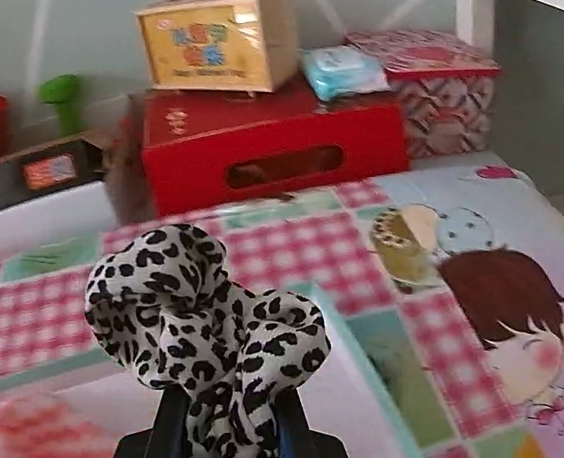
The yellow handled box at pixel (217, 41) is less than 0.3 meters from camera, true? Write 1 for yes and 0 for no.
Answer:
0
What's the z-distance of the leopard-print scrunchie at pixel (209, 335) from the camera? Use m. Round it. Just the number.
Answer:
0.11
For the spot at pixel (217, 211) and the spot at pixel (283, 368), whose distance to the camera is larger?
Answer:
spot at pixel (217, 211)
Compare the depth of the spot at pixel (361, 41) and the spot at pixel (329, 118). Which is farther?
Answer:
spot at pixel (361, 41)
